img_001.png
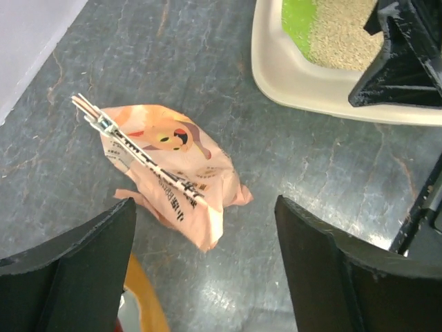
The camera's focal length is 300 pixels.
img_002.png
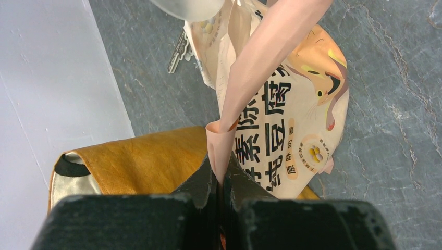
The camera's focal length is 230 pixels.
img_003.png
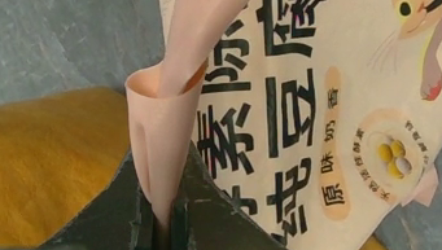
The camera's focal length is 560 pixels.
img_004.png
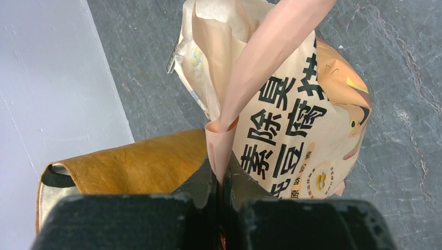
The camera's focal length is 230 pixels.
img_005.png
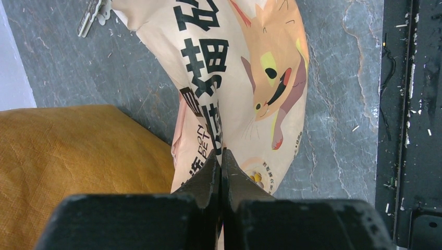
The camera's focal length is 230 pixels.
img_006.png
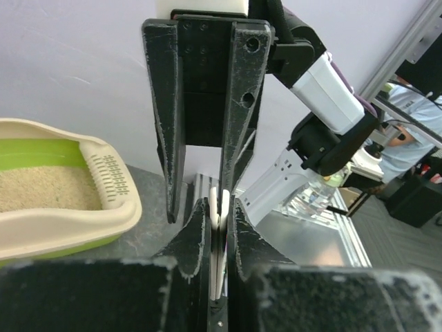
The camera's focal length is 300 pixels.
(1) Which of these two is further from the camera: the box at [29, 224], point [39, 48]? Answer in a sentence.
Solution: Ranking the box at [29, 224] and point [39, 48] by depth, the farther comes out as point [39, 48].
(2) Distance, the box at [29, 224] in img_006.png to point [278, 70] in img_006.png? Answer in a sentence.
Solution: Going straight from the box at [29, 224] in img_006.png to point [278, 70] in img_006.png covers 16.5 inches.
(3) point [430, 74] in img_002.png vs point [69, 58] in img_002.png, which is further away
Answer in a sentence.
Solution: Out of point [430, 74] in img_002.png and point [69, 58] in img_002.png, the one further from the camera is point [69, 58] in img_002.png.
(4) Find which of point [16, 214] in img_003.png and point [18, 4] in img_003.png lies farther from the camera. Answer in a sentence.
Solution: For point [16, 214] in img_003.png versus point [18, 4] in img_003.png, the deeper object is point [18, 4] in img_003.png.
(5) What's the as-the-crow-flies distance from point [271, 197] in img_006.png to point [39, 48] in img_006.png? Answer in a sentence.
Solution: Point [271, 197] in img_006.png and point [39, 48] in img_006.png are 24.7 inches apart.
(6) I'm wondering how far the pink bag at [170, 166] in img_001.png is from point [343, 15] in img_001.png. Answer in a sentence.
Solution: The actual distance between point [343, 15] in img_001.png and the pink bag at [170, 166] in img_001.png is close to 16.7 inches.
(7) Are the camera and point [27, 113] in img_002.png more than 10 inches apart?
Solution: Yes
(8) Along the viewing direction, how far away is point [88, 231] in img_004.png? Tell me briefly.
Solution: The depth of point [88, 231] in img_004.png is 1.2 inches.
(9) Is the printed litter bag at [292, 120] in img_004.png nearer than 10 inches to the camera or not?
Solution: Yes
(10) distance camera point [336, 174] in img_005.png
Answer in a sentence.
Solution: From where the picture was taken, point [336, 174] in img_005.png is about 10.4 inches away.
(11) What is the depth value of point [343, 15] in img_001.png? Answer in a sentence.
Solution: The z-distance from the camera to point [343, 15] in img_001.png is 21.4 inches.
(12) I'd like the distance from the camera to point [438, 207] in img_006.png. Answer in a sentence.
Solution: Relative to the camera, point [438, 207] in img_006.png sits at a depth of 113.3 inches.
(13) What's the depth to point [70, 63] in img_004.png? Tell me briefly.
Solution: The depth at point [70, 63] in img_004.png is 22.7 inches.
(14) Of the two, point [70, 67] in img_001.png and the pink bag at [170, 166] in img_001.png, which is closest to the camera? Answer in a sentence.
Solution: Of point [70, 67] in img_001.png and the pink bag at [170, 166] in img_001.png, nearest the camera position is the pink bag at [170, 166] in img_001.png.
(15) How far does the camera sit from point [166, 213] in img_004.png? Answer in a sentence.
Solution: The camera is separated from point [166, 213] in img_004.png by 1.3 inches.
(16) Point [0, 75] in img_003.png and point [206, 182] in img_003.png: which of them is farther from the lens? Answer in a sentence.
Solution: Comparing point [206, 182] in img_003.png and point [0, 75] in img_003.png, the more distant object is point [0, 75] in img_003.png.
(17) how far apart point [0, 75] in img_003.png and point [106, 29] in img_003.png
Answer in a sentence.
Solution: A string stretched from point [0, 75] in img_003.png to point [106, 29] in img_003.png would measure 6.6 inches.
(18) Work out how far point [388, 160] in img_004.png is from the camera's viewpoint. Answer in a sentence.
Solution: Point [388, 160] in img_004.png lies at roughly 10.8 inches from the camera.
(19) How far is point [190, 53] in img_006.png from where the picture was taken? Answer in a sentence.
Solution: Measured from the camera, point [190, 53] in img_006.png is 7.6 inches away.
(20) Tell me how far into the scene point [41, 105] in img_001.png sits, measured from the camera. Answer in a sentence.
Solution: From the lens, point [41, 105] in img_001.png is about 21.5 inches away.
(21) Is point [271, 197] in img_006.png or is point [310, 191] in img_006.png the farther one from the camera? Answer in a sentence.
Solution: For point [271, 197] in img_006.png versus point [310, 191] in img_006.png, the deeper object is point [310, 191] in img_006.png.
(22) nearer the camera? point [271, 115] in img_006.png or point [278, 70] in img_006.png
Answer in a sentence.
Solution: Of point [271, 115] in img_006.png and point [278, 70] in img_006.png, the shallower in depth is point [278, 70] in img_006.png.
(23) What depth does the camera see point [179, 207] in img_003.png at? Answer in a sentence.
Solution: Point [179, 207] in img_003.png has a depth from the camera of 3.8 inches.
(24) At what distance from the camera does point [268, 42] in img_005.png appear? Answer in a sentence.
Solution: The distance between the camera and point [268, 42] in img_005.png comes out to 6.1 inches.
